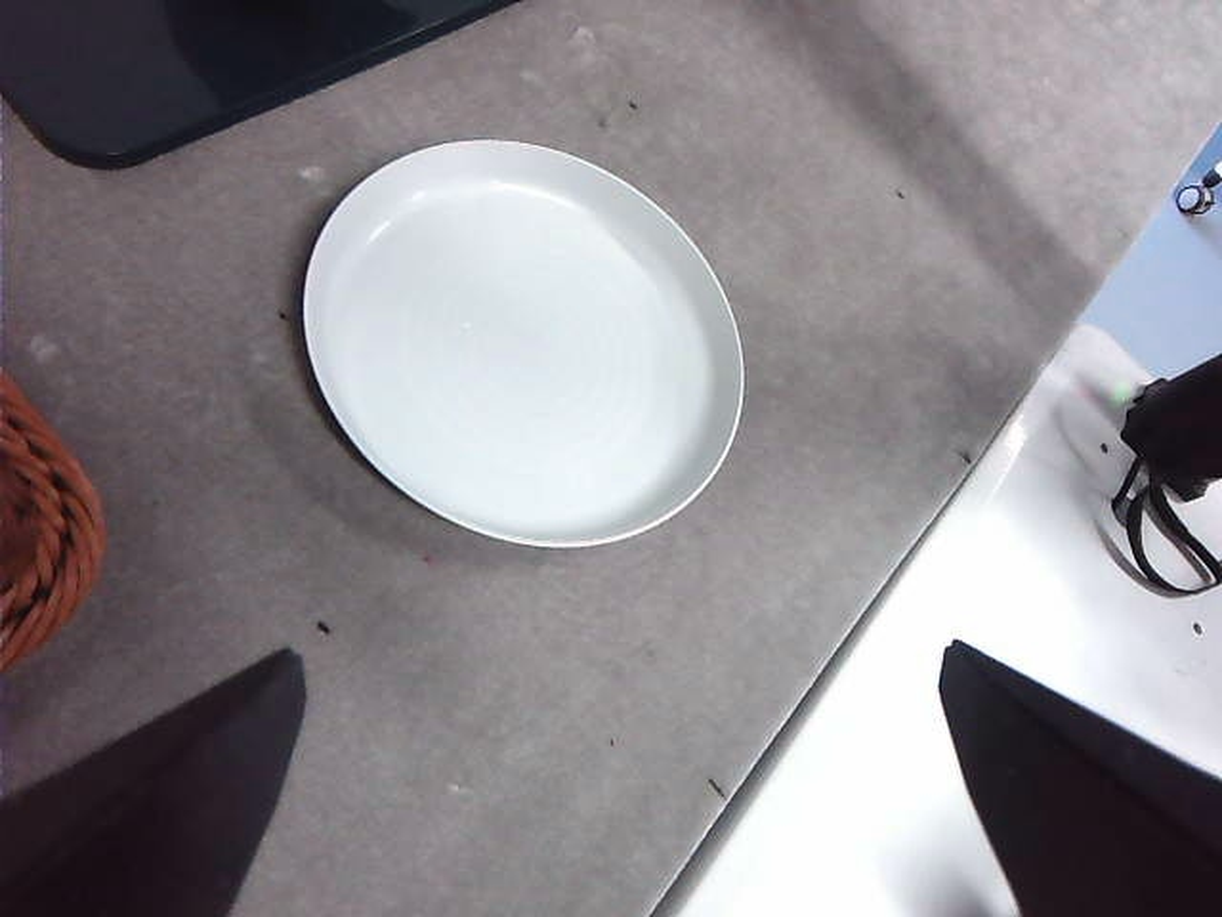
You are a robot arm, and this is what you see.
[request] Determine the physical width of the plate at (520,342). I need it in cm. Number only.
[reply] 18.8
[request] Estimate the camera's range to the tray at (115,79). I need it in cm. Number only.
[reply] 34.3
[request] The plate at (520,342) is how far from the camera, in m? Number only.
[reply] 0.371
